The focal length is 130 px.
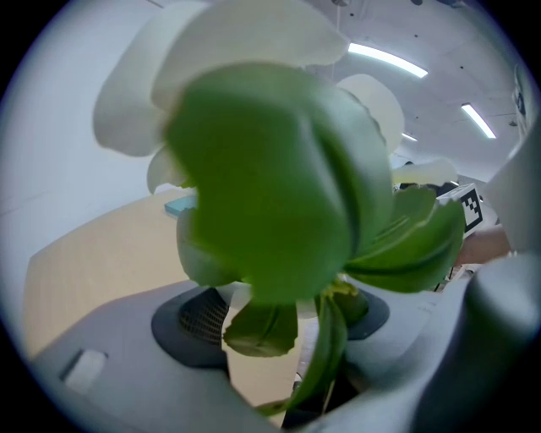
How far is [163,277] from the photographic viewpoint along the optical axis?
0.764 ft

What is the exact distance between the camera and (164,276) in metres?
0.237

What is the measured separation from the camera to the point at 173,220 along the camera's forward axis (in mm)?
444

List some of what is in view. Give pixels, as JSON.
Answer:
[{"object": "leaves", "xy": [270, 185]}]

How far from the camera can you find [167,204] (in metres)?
0.499

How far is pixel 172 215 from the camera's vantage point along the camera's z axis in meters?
0.476
